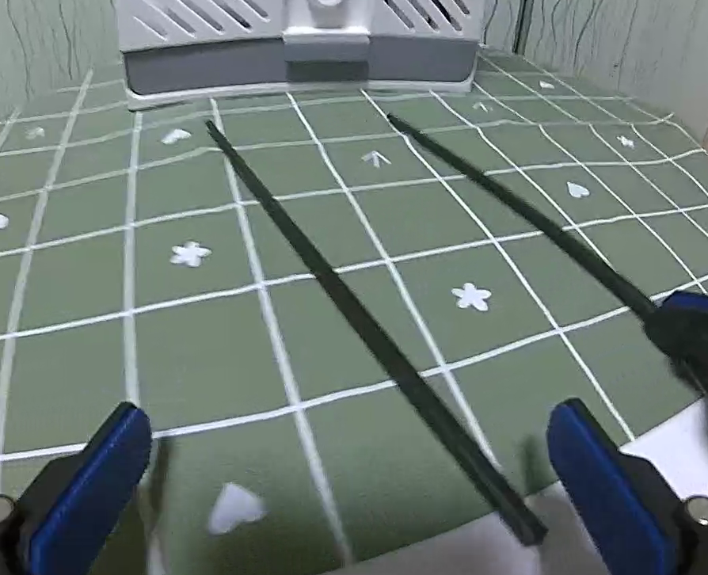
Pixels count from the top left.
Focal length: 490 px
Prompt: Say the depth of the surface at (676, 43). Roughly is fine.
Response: 0.59m

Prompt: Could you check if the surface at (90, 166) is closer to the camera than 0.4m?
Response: Yes

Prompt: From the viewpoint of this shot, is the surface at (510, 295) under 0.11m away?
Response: No

